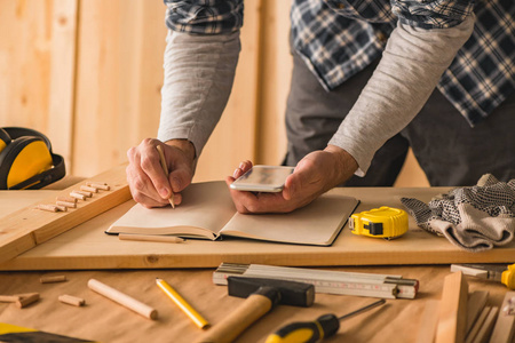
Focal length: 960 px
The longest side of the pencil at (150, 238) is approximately 0.09 meters.
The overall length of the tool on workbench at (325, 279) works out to 0.26 meters.
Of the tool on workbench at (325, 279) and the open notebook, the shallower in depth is the tool on workbench.
